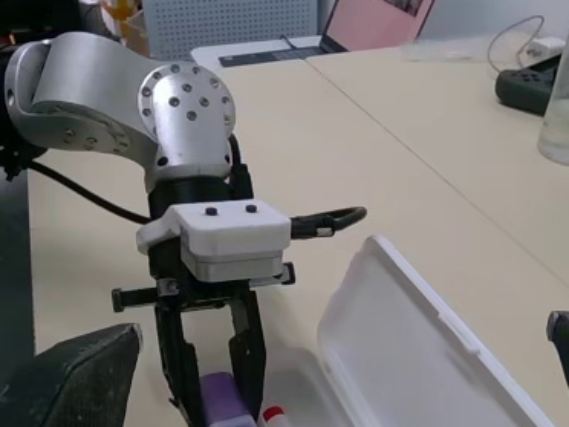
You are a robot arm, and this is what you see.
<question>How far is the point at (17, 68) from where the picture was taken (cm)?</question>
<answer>34.5 centimeters</answer>
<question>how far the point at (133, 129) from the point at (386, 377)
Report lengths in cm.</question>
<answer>19.6 centimeters</answer>
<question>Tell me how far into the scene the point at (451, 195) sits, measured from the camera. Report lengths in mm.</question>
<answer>579 millimeters</answer>
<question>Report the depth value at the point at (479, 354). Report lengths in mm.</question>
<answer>265 millimeters</answer>
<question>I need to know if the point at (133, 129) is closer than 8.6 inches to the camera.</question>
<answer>Nope</answer>
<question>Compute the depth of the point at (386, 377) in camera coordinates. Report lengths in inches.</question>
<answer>13.0 inches</answer>
